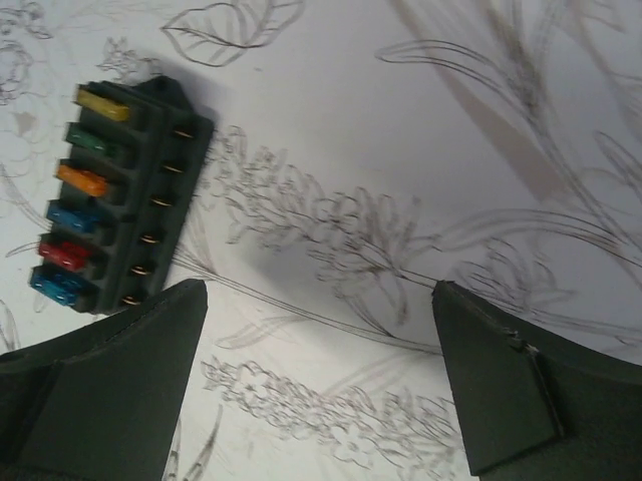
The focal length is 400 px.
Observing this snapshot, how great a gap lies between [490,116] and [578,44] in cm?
3.6

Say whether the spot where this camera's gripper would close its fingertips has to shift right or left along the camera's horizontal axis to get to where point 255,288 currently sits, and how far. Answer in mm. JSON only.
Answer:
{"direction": "left", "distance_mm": 25}

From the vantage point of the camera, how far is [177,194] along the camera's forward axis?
6.64 inches

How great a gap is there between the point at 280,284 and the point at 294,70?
0.291 ft

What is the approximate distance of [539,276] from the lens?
0.14 metres

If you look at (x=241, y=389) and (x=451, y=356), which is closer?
(x=451, y=356)

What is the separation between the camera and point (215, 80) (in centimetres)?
16.8

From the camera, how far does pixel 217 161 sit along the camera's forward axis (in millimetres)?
172

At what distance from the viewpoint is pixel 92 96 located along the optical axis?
0.479 feet

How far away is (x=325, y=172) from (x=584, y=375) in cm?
11.6

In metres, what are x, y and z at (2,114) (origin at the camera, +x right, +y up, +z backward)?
(-0.165, 0.066, -0.200)

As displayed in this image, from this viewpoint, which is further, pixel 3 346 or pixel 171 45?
pixel 3 346

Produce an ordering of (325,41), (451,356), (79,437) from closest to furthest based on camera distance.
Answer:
(79,437) → (451,356) → (325,41)

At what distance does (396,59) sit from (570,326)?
0.12 m

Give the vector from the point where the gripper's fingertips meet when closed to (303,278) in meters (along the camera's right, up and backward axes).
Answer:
(-0.003, 0.003, -0.018)

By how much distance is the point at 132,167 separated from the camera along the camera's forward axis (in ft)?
0.49

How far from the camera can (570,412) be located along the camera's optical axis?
68mm

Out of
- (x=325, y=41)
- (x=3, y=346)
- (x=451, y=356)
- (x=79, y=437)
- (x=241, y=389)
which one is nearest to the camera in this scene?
(x=79, y=437)

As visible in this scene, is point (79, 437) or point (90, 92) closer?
point (79, 437)

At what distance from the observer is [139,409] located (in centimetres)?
9.7

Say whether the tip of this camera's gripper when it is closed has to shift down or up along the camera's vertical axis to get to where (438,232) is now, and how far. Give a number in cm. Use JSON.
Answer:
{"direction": "up", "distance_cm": 2.2}

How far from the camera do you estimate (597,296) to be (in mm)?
139

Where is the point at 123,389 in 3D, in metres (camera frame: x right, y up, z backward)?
(-0.046, -0.034, -0.090)

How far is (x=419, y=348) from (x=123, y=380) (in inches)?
4.29

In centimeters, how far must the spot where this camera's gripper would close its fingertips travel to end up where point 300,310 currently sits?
2.4

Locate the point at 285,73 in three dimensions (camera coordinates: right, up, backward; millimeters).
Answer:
(-16, 69, -160)

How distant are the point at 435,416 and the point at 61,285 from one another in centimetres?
16.2
